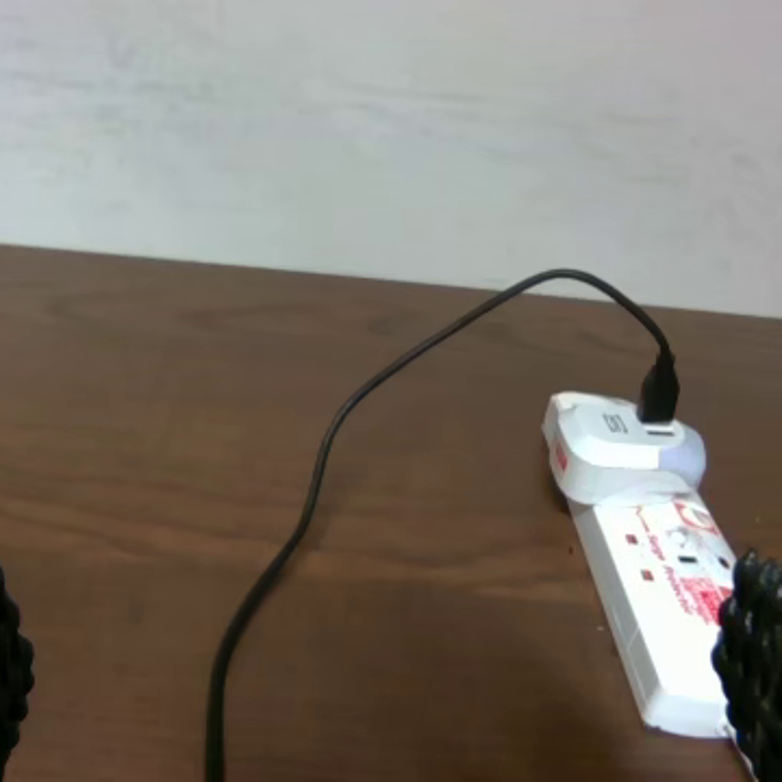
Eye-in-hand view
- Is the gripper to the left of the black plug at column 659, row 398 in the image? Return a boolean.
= true
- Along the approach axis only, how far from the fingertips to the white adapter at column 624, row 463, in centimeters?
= 21.6
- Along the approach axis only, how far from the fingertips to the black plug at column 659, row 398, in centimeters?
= 23.9
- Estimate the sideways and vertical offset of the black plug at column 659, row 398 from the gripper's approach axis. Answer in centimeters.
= 14.4 right; 7.6 down
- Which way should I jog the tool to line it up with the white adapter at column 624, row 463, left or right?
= right
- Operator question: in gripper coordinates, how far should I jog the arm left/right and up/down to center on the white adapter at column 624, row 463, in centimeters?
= 12.3 right; 9.9 down
